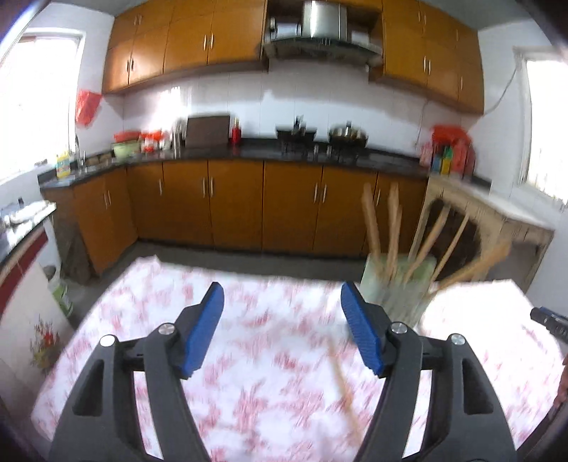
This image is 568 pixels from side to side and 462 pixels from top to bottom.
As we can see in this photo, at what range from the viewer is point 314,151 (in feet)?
4.849

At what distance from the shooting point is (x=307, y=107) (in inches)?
65.14

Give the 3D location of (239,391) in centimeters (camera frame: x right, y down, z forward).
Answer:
(-6.2, 22.5, 24.3)

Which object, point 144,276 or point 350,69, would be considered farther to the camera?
point 350,69

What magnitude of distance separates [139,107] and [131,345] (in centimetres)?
256.2

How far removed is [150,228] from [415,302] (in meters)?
1.893

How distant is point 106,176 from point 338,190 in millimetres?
1679

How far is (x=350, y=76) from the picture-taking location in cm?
149.9

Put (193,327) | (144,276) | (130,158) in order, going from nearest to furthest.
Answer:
(193,327) → (144,276) → (130,158)

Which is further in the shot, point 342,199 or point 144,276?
point 342,199

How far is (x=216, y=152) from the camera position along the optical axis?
1.453 m

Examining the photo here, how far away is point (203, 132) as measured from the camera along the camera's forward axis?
67.77 inches

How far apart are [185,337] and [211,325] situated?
2.2cm

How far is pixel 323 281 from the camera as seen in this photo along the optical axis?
4.696 feet

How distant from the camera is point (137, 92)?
158.2cm

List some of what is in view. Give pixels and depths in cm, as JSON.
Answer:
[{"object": "counter", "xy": [149, 309], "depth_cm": 35.2}, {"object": "pale green holder", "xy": [398, 284], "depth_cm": 25.8}]

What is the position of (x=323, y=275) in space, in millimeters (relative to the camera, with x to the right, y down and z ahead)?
(283, 309, 1495)

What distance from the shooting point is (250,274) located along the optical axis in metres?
1.467
